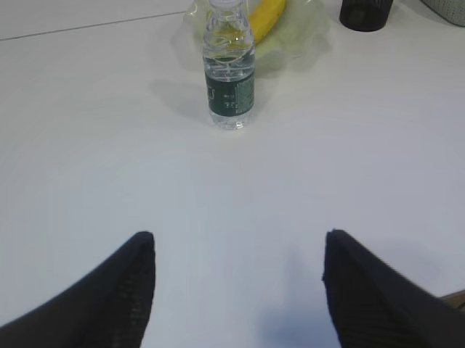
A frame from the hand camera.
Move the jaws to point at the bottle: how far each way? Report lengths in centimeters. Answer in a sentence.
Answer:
Move the gripper 0.8cm left and 6.1cm up.
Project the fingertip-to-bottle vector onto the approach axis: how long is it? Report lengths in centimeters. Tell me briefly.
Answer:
Something like 29.0cm.
